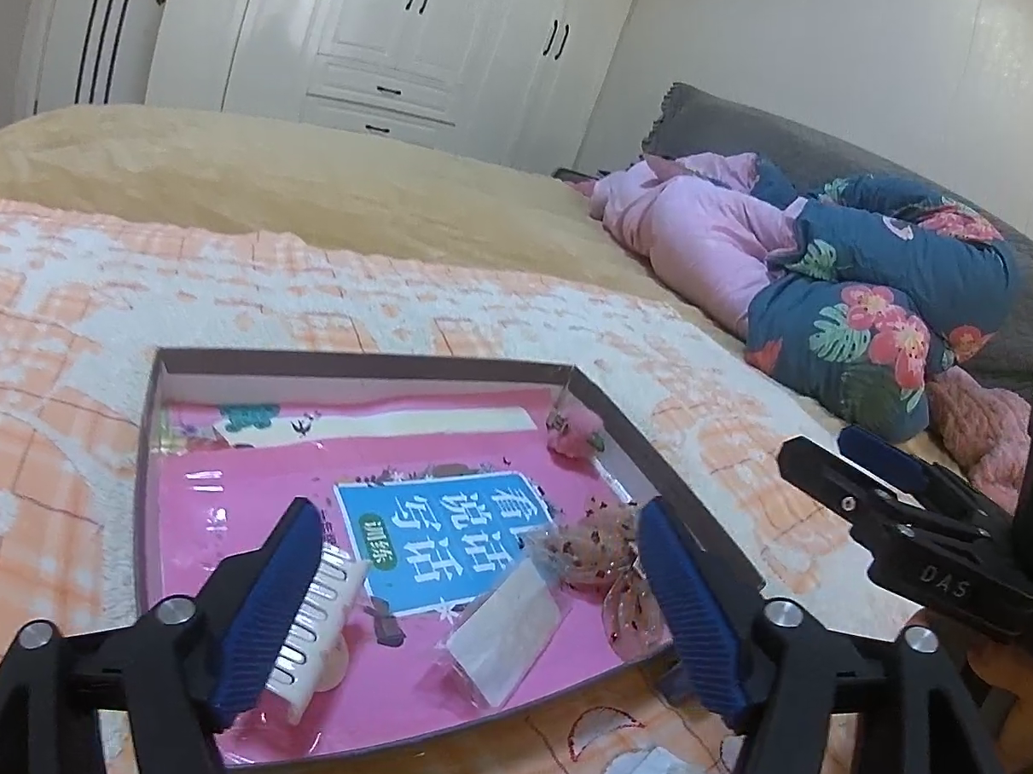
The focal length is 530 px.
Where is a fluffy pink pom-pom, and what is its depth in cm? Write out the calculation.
Pixel: (574, 432)
Endpoints: (547, 415), (604, 443)
Span in pixels = √((604 − 547)² + (443 − 415)²) = 64 px
True span ≈ 4.6 cm
Depth = focal length × true span / span in pixels = 530 × 4.6 / 64 = 38.1 cm
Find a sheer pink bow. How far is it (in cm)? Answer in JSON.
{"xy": [594, 545], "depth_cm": 26.1}
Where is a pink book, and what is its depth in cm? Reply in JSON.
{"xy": [440, 524], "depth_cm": 27.1}
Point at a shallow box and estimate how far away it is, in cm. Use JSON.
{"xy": [150, 482], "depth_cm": 20.6}
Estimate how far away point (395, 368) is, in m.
0.340
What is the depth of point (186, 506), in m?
0.222
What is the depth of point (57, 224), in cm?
40.3
